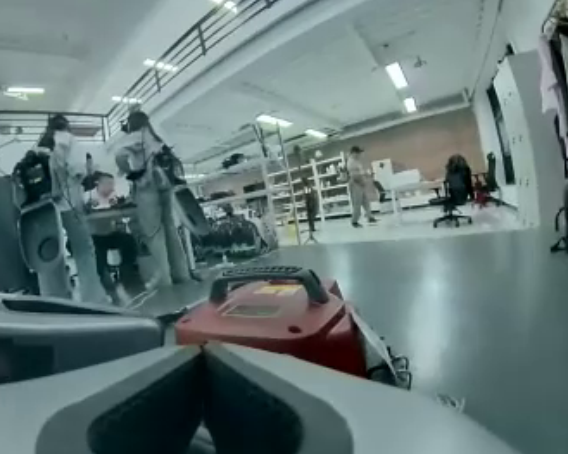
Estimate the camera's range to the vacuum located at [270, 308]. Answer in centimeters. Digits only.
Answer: 29
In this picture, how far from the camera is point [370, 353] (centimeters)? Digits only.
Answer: 29
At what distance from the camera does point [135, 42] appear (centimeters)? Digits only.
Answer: 315
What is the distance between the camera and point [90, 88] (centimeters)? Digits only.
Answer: 374
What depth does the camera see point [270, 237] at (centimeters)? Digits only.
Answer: 303
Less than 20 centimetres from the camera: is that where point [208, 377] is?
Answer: Yes.
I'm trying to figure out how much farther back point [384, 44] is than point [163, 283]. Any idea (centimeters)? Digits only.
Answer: 115
